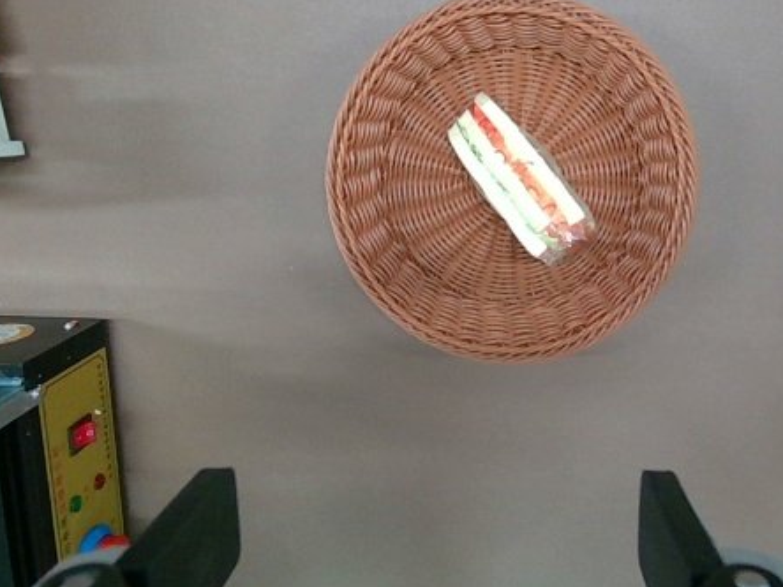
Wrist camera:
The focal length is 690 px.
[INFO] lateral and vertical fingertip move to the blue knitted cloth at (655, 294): Not visible.
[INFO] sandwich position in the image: (519, 180)
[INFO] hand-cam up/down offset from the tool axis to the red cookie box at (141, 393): Red cookie box not visible.
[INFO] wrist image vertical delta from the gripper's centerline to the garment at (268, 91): Can't see any garment.
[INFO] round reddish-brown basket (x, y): (402, 233)
